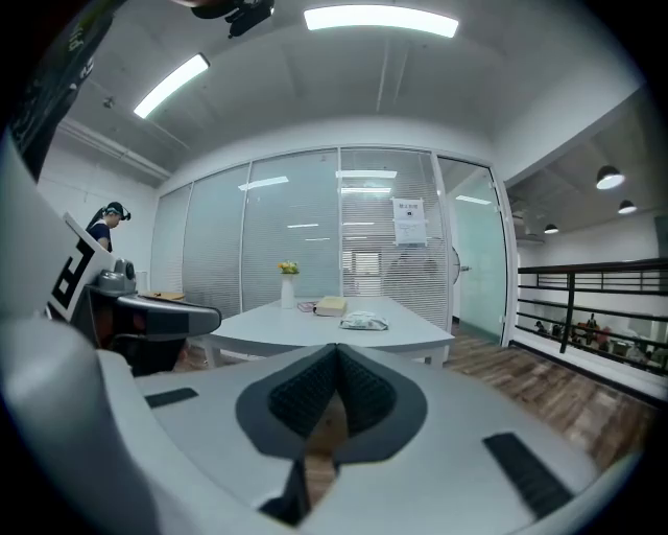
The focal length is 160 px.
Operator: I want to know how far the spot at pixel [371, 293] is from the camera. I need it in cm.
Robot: 148.8 cm.
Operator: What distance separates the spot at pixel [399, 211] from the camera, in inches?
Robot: 58.5 in from the camera.
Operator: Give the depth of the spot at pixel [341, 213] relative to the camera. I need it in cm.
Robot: Somewhere near 153.8 cm.
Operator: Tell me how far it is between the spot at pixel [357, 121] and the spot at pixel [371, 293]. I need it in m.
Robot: approx 2.115 m
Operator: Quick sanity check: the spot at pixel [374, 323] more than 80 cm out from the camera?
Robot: no
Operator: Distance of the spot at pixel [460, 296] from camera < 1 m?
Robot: no
